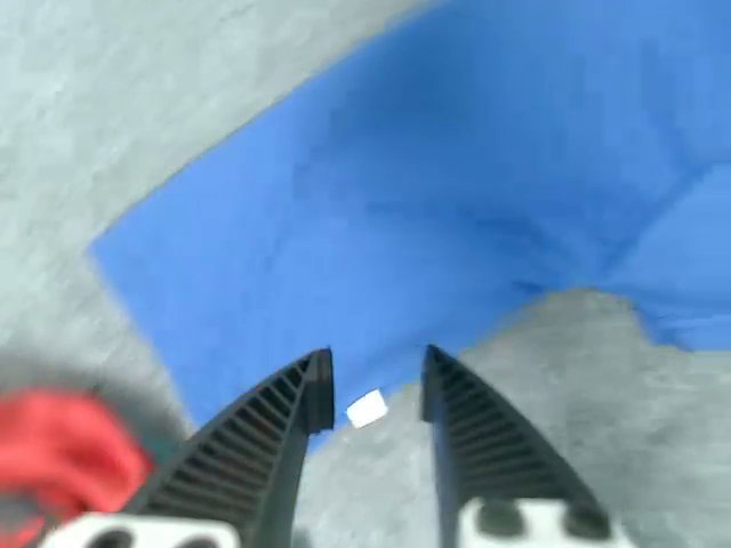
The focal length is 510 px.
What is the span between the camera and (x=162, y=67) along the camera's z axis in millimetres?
258

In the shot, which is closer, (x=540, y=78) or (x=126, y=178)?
(x=540, y=78)

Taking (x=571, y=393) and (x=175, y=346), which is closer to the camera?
(x=571, y=393)

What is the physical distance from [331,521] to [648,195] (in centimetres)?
21.4

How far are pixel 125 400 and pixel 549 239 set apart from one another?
0.746 feet

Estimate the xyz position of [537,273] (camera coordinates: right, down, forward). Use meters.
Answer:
(0.080, -0.001, 0.237)

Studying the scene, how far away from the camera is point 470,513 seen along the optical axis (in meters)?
0.075

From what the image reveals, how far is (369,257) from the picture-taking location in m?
0.248

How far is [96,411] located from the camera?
249 mm

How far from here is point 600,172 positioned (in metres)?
0.230

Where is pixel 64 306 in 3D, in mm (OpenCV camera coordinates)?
(-158, 17, 273)

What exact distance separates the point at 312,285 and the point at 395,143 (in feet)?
0.260

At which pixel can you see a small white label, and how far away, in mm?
[366, 407], 252 mm

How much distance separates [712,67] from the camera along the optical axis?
0.726 ft

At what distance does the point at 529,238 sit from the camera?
0.776ft

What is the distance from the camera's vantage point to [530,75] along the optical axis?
233 millimetres

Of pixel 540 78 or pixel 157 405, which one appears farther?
pixel 157 405

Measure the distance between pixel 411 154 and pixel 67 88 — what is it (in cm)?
18.1
